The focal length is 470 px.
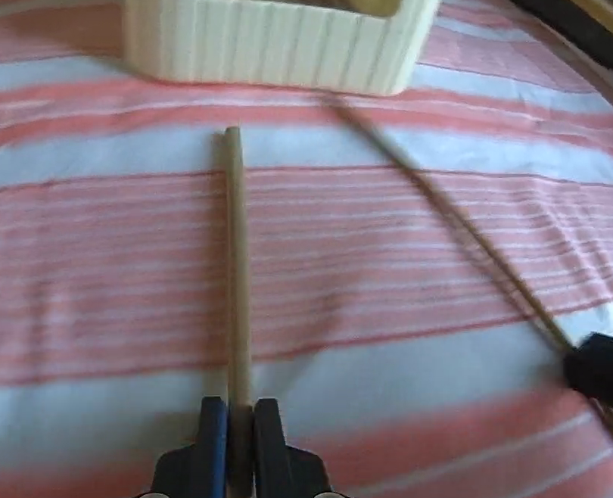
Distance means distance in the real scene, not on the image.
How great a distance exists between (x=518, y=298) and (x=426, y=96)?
0.464 ft

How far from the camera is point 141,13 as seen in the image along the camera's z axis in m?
0.192

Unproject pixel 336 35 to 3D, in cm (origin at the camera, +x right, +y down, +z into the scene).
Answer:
(1.8, -10.6, 21.6)

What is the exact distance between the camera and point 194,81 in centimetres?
22.0

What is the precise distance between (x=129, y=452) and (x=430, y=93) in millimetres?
252

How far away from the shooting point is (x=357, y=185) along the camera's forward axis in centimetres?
19.7

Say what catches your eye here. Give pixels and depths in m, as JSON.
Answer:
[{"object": "cream ribbed plastic utensil holder", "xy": [283, 21], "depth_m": 0.205}, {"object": "brown chopstick", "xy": [501, 264], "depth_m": 0.189}, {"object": "pale wooden chopstick", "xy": [234, 265], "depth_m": 0.154}]

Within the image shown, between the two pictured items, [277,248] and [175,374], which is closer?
[175,374]

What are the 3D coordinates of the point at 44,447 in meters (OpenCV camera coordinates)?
(-0.069, 0.053, 0.102)

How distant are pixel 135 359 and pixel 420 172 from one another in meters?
0.152

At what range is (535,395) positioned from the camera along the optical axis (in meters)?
0.152

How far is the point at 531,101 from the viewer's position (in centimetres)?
31.3

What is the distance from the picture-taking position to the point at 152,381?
0.405 ft

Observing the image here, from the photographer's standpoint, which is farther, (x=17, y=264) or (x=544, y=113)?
(x=544, y=113)

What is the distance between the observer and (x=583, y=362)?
153 millimetres

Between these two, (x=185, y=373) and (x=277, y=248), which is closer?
(x=185, y=373)

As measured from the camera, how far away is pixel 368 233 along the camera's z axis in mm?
179

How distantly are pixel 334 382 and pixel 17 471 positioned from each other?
0.313 feet
